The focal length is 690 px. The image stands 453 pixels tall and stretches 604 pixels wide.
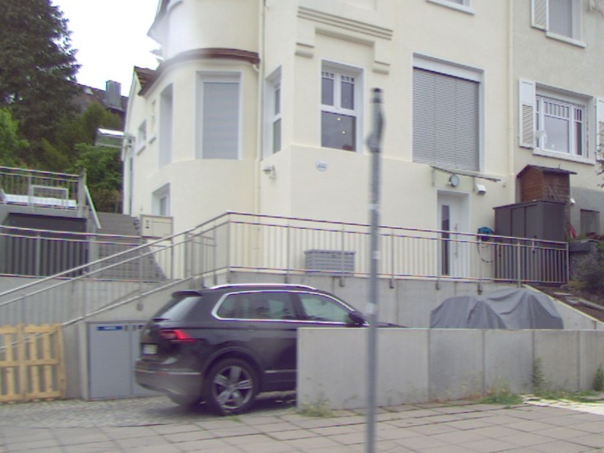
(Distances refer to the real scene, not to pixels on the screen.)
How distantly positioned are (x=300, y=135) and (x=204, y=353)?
721 centimetres

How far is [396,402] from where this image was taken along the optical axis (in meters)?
9.03

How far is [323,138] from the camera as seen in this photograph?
17701 millimetres

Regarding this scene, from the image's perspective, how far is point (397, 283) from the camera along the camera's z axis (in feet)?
43.5

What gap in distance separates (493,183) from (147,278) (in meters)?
8.57

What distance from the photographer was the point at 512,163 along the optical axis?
17.5 metres

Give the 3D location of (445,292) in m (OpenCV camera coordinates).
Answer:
(2.55, 1.13, 12.07)

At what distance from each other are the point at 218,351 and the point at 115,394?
3.03 meters

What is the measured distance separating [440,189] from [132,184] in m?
8.58

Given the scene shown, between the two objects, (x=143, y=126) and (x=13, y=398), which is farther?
(x=143, y=126)

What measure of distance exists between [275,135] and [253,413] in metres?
9.03

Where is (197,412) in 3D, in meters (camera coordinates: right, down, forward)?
(-1.25, 2.17, 8.37)

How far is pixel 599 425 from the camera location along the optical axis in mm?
6913

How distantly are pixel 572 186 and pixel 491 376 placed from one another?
9729 mm

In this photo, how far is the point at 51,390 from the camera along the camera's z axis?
469 inches

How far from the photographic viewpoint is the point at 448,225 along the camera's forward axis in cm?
1392

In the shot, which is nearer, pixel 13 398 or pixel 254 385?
pixel 254 385

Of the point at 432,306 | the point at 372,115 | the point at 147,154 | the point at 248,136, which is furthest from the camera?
the point at 147,154

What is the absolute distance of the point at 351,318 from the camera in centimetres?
995

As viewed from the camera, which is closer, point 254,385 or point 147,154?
point 254,385

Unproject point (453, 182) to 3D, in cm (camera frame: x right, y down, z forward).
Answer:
(366, -101, 1647)

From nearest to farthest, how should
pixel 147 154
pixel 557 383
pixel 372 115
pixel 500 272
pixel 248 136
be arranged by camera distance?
pixel 372 115 → pixel 557 383 → pixel 500 272 → pixel 248 136 → pixel 147 154

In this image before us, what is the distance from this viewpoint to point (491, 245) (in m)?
14.4
